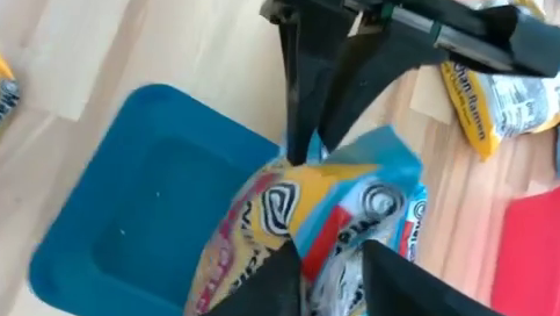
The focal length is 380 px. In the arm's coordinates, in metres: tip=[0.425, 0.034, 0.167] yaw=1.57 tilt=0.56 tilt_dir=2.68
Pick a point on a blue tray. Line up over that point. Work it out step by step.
Blue tray: at (135, 229)
Going straight down, the gripper lands at: (337, 253)
Gap right in the picture ≈ -0.079 m
Gap up in the picture ≈ 0.011 m
Picture right, in the arm's axes = (cos(yaw), sin(yaw)) = (cos(1.57), sin(1.57)) = (0.001, 1.000)
Picture up, in the arm's axes = (-sin(yaw), cos(yaw)) = (-1.000, 0.001)
Move = gap right × picture right + gap up × picture up = -0.079 × (0.001, 1.000) + 0.011 × (-1.000, 0.001) = (-0.011, -0.079) m
Goal = tip + move = (0.425, 0.034) + (-0.011, -0.079) = (0.414, -0.045) m
Length of the move = √((-0.011)² + (-0.079)²) = 0.080 m
Lined up already (within 0.02 m)? 0.080 ≥ 0.02, so no
